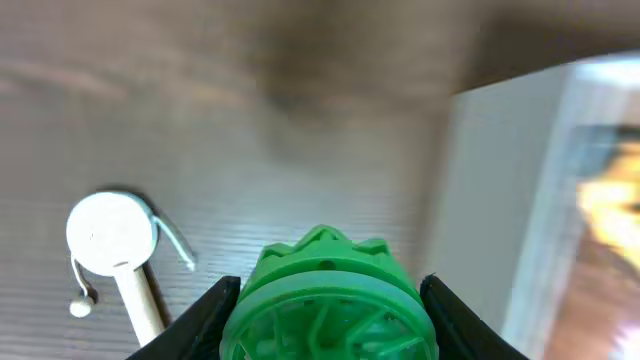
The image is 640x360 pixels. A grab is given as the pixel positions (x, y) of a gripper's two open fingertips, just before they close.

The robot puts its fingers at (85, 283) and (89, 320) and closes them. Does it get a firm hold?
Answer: No

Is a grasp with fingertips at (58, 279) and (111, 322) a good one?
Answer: Yes

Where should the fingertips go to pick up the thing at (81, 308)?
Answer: [[60, 305], [110, 291]]

